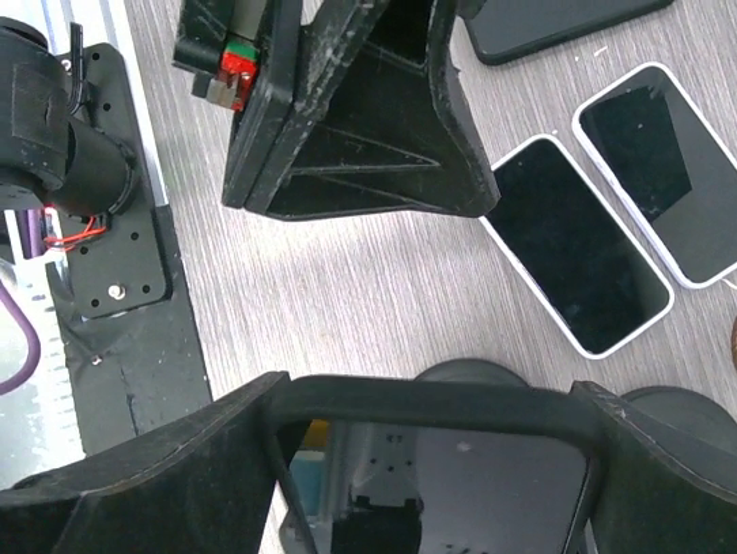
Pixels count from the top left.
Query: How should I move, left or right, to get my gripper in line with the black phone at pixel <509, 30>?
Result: Right
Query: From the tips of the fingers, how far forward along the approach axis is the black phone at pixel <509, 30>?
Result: About 31.5 centimeters
